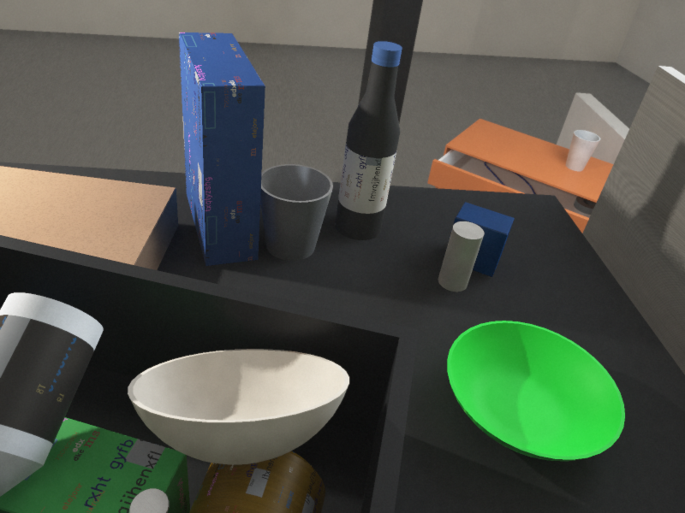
[request] From where this photo was taken, how far away is the cup located at (291, 217) in millimetres? No need to be exact. Don't use digits.
[reply] Six hundred twenty-six millimetres
[request] From where this photo was taken, how far away is the bowl located at (535, 391) in millimetres? No need to be exact. Don't use digits.
[reply] Five hundred fifty-one millimetres
[request] From where this photo was taken, how far away is the bottle located at (371, 150) in millimetres? No need to be exact. Don't use digits.
[reply] Six hundred forty-eight millimetres
[request] From where this photo was taken, how far away is the surface at (515, 441) in millimetres? No need to be exact. Don't use digits.
[reply] Four hundred ninety-nine millimetres
[request] From where this photo was taken, how far away is the surface at (245, 485) in millimetres? No need to be exact. Don't use digits.
[reply] Three hundred fifty-three millimetres
[request] From where this photo was taken, how far away is the surface at (251, 202) in millimetres? No need to be exact. Don't use digits.
[reply] Six hundred fifteen millimetres
